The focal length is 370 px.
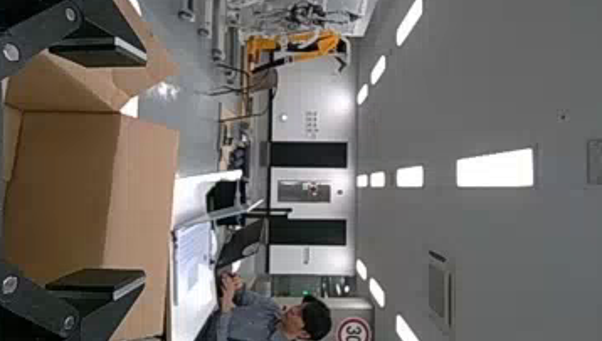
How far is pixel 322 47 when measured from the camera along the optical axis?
19.940 feet

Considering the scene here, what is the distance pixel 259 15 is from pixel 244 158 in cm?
213.6

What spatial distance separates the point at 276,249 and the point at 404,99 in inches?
199.37

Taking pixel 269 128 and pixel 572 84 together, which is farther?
pixel 269 128

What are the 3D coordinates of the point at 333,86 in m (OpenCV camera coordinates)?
(0.776, -1.994, 8.589)

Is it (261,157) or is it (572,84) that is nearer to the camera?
(572,84)

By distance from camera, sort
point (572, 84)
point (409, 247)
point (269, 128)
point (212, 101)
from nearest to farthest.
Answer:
1. point (572, 84)
2. point (212, 101)
3. point (409, 247)
4. point (269, 128)

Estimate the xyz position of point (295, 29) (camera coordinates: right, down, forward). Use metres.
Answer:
(-0.071, -1.709, 4.376)

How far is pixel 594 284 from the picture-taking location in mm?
1983

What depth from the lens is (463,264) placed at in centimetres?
358.2

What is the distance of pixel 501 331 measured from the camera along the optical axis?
9.474 feet

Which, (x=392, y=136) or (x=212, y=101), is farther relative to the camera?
(x=392, y=136)

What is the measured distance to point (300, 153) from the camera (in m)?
8.619

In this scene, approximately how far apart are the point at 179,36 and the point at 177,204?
2.448 m

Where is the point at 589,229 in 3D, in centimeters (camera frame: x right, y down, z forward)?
(163.8, 33.5, 201.8)

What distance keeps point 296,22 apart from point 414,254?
343.6 centimetres

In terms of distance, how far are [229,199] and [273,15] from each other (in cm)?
358.1

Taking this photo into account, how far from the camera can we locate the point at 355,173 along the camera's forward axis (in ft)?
28.528

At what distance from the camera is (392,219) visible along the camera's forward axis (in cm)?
622.3

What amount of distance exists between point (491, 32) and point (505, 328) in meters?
2.481

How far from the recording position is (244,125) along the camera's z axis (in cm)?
576.3

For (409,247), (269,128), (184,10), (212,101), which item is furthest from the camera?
(269,128)

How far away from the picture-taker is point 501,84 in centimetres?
294.1
